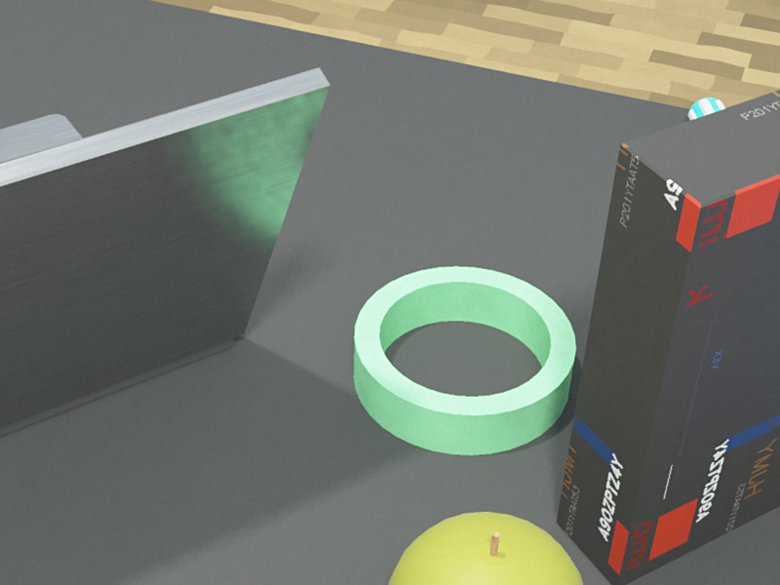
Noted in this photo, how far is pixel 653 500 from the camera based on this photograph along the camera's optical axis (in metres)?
0.517

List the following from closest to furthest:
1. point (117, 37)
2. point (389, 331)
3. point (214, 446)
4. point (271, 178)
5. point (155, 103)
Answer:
1. point (271, 178)
2. point (214, 446)
3. point (389, 331)
4. point (155, 103)
5. point (117, 37)

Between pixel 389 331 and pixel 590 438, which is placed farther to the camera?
pixel 389 331

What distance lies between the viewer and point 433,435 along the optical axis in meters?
0.591

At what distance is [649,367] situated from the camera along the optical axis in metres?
0.474

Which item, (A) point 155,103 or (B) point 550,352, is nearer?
(B) point 550,352

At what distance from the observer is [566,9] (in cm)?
248.5

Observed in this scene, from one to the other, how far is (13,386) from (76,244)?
0.331 ft

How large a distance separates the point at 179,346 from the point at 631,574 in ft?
0.709

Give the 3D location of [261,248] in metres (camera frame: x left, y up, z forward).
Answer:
(0.052, 0.018, 0.568)

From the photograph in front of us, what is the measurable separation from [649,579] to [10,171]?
0.951ft

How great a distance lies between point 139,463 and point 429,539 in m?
0.157

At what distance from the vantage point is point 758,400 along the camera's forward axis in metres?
0.515

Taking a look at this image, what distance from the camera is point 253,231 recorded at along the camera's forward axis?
1.806 ft

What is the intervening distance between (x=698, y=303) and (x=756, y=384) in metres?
0.068

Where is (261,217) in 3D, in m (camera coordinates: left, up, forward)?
(0.050, 0.029, 0.543)

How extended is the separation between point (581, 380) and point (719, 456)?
61mm

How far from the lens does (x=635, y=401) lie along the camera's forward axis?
489 mm

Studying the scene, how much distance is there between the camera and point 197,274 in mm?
558

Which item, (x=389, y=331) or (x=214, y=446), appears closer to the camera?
(x=214, y=446)

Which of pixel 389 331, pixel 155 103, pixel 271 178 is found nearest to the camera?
pixel 271 178

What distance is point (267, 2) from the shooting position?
8.092 ft

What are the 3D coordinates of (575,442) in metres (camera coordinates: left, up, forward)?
(-0.071, -0.057, 0.534)
